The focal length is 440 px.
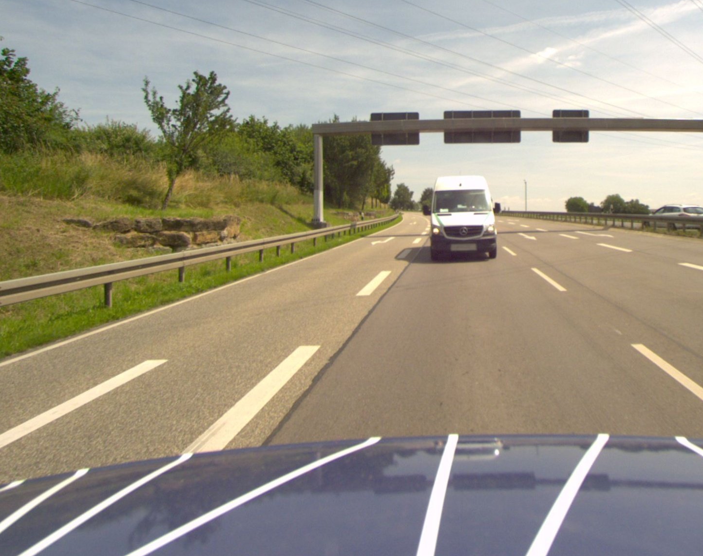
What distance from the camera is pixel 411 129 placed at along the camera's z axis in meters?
25.2

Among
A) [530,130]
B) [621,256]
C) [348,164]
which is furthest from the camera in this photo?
[348,164]

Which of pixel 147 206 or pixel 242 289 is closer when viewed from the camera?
pixel 242 289

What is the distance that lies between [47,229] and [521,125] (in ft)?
70.7

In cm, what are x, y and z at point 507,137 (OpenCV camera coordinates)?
(958, -857, 2523)

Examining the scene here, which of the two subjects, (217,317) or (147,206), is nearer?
(217,317)

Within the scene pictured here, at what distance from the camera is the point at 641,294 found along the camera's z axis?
23.2ft

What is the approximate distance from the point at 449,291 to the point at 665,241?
12.4 metres

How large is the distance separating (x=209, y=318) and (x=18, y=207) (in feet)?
25.1

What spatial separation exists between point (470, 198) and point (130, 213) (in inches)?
390

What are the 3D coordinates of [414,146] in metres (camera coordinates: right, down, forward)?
(3.96, -8.04, 26.54)

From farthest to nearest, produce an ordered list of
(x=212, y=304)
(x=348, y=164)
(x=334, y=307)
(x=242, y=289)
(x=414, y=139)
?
(x=348, y=164), (x=414, y=139), (x=242, y=289), (x=212, y=304), (x=334, y=307)

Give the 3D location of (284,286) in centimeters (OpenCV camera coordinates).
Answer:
(-141, 14, 1094)

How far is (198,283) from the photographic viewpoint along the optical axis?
1133 cm

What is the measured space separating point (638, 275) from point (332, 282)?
7.09 m

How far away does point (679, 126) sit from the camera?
70.3ft

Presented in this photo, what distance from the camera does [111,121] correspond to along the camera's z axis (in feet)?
72.0

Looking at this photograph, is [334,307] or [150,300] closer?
[334,307]

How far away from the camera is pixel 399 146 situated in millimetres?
26796

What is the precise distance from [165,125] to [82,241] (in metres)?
6.10

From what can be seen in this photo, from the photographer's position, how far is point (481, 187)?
13639mm

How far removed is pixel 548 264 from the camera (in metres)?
11.4

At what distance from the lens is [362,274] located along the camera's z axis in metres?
11.7
